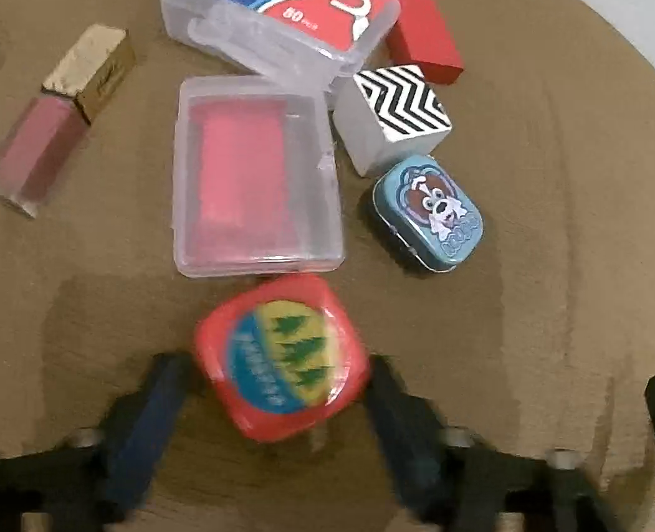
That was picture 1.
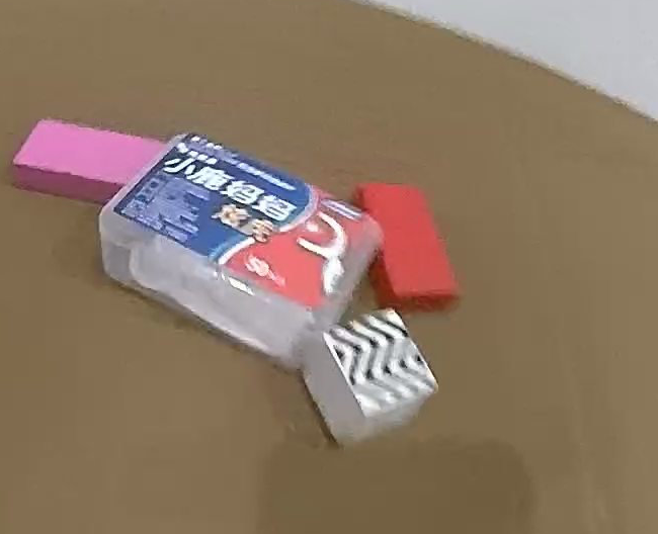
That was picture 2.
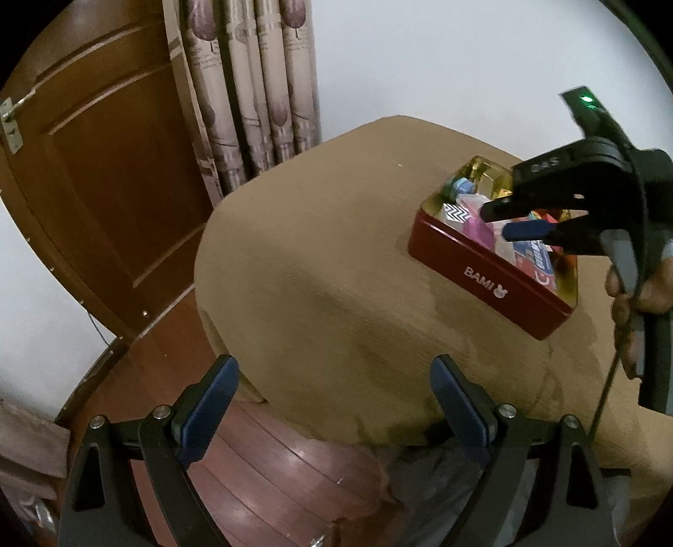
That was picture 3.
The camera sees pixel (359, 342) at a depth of 24.8cm.
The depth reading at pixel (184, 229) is 81.6cm.
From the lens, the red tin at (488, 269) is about 18.5cm away.
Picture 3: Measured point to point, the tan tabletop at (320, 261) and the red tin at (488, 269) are 15.7cm apart.
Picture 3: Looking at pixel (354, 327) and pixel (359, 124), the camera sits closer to pixel (354, 327).
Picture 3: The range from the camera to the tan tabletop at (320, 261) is 25.5cm.
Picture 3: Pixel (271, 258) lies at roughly 28.5cm from the camera.
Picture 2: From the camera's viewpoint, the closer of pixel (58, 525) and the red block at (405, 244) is pixel (58, 525).
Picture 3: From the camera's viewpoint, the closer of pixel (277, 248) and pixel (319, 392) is pixel (277, 248).
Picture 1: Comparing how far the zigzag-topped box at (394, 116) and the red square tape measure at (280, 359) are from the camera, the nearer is the red square tape measure.
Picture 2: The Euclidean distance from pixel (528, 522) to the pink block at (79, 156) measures 20.3cm.
